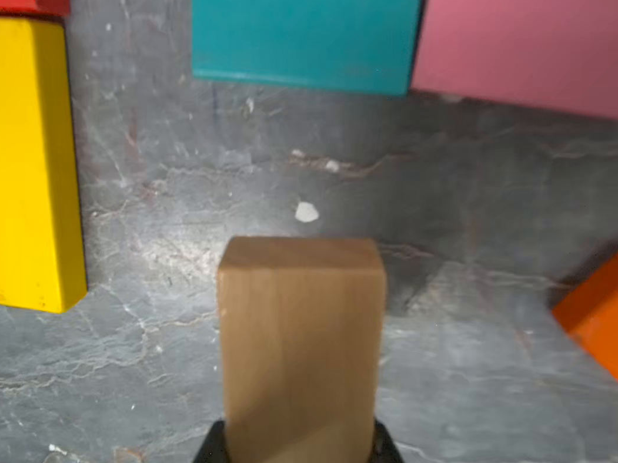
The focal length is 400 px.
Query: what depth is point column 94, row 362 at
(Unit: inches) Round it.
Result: 7
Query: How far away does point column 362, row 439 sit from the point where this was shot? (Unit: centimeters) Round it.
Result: 8
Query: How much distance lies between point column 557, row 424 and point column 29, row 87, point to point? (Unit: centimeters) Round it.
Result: 20
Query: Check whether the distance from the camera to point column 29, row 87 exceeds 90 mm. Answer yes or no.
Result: Yes
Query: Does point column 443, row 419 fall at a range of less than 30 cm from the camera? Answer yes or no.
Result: Yes
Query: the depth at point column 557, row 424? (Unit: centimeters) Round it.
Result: 14
